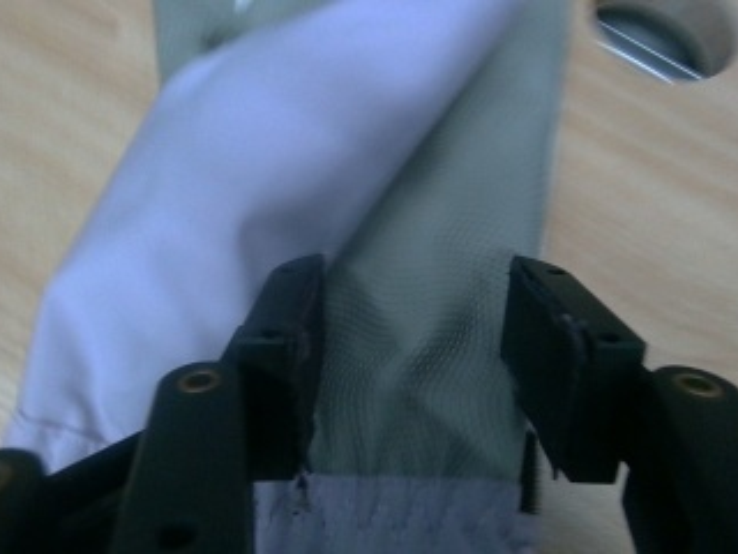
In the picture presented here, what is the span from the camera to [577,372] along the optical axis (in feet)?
0.23

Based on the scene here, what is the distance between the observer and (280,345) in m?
0.07

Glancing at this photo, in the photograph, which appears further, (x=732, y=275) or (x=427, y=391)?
(x=732, y=275)

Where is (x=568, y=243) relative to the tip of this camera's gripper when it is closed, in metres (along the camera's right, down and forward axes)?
(0.046, -0.015, 0.023)

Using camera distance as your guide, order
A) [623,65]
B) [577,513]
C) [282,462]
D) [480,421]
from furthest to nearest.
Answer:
1. [623,65]
2. [577,513]
3. [480,421]
4. [282,462]

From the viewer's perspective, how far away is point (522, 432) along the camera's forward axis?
9.4 cm

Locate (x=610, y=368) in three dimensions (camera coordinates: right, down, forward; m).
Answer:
(0.033, 0.013, 0.069)

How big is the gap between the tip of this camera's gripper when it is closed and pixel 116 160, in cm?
8.8

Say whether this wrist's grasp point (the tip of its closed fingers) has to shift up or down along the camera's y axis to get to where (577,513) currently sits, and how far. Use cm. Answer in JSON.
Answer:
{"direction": "down", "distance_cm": 4.7}

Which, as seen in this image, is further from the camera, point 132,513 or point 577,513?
point 577,513

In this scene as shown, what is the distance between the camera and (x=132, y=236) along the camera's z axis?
0.265 feet

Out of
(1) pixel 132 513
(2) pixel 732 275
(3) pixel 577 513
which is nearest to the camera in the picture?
(1) pixel 132 513

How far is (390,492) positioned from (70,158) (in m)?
0.12

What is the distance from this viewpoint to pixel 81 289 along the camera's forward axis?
8.0cm

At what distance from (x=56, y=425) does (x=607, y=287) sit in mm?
127

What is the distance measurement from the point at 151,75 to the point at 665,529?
0.16m

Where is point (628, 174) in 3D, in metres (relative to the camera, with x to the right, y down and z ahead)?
(0.075, -0.030, 0.144)

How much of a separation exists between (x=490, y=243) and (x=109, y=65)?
12.0 cm

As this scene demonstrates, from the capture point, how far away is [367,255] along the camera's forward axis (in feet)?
0.33

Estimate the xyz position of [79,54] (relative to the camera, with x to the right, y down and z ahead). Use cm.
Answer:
(-8.4, -6.5, 14.4)

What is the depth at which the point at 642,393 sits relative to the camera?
0.07m

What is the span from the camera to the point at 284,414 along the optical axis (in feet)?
0.23

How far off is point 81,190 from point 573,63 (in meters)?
0.15

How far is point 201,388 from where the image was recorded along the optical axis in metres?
0.06

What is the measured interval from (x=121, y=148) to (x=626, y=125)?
5.74 inches

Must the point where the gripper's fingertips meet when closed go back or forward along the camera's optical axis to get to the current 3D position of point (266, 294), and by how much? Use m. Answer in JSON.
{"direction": "back", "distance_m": 0.033}
